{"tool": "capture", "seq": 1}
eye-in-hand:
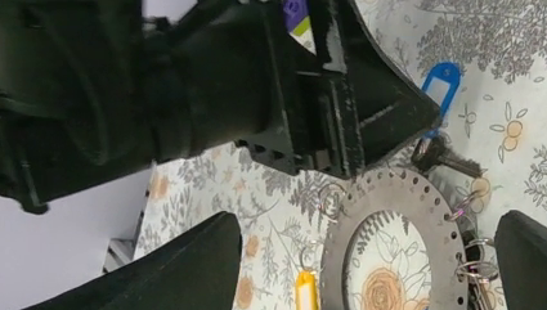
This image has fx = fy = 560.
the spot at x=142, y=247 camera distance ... 73.3 centimeters.
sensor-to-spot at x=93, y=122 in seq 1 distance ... 21.0 centimeters.
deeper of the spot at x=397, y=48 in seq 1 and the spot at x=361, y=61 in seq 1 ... The spot at x=397, y=48 in seq 1.
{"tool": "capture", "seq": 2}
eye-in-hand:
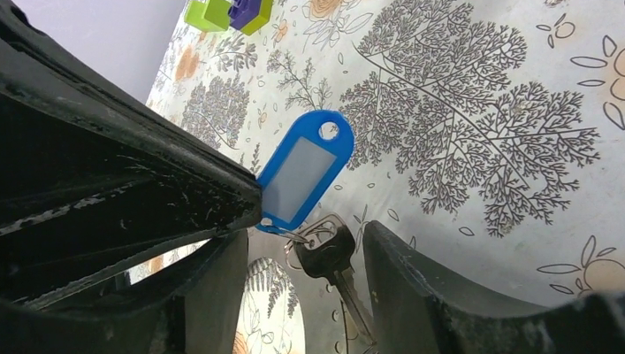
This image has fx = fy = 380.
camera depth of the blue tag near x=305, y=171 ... 12.5 centimeters.
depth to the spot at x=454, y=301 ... 7.2 centimeters.
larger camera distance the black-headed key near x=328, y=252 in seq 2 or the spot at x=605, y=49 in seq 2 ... The black-headed key near x=328, y=252 in seq 2.
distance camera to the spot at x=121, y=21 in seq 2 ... 60.3 centimeters.
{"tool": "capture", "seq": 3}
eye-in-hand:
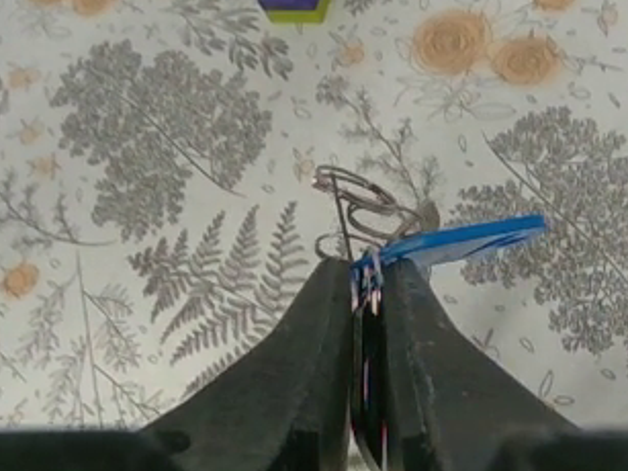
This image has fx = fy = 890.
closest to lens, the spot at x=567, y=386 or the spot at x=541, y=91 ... The spot at x=567, y=386.
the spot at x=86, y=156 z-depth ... 48.7 centimeters.
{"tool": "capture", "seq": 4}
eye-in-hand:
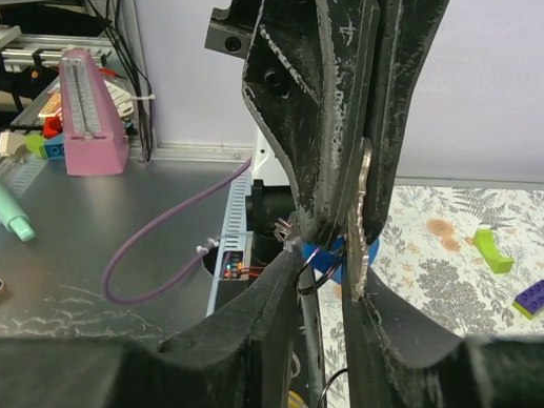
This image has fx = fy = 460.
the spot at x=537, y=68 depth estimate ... 78.4 centimeters.
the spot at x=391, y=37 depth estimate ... 11.7 centimeters.
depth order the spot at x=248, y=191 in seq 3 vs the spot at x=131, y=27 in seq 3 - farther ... The spot at x=131, y=27 in seq 3.
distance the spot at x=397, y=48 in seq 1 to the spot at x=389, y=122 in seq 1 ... 10.9 centimeters.
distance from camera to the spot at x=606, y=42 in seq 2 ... 11.3 centimeters.
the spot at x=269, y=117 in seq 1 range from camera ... 26.8 centimeters.
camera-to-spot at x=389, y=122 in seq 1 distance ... 28.5 centimeters.
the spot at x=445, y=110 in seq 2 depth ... 15.1 centimeters.
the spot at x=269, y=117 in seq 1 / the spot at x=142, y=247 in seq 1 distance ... 50.9 centimeters.
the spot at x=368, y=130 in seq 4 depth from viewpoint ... 11.5 centimeters.
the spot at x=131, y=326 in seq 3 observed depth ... 42.7 centimeters.
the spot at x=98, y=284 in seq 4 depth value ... 64.0 centimeters.
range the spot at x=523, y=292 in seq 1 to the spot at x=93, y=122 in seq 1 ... 15.5 centimeters.
